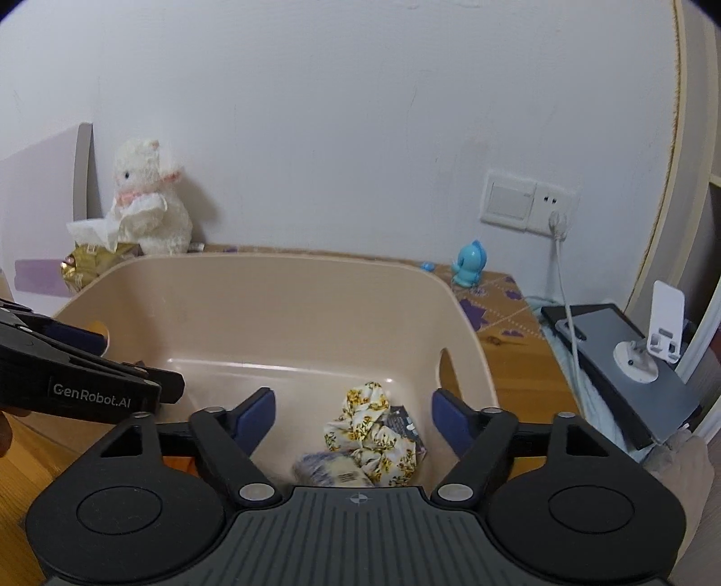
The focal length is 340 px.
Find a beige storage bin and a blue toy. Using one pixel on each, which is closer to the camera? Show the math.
Beige storage bin: at (309, 328), depth ≈ 29.9 cm
Blue toy: at (472, 257), depth ≈ 48.1 cm
Compare the depths: 29.9 < 48.1
Closer to the camera: beige storage bin
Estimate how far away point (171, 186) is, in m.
0.481
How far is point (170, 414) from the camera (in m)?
0.257
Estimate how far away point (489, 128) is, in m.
0.442
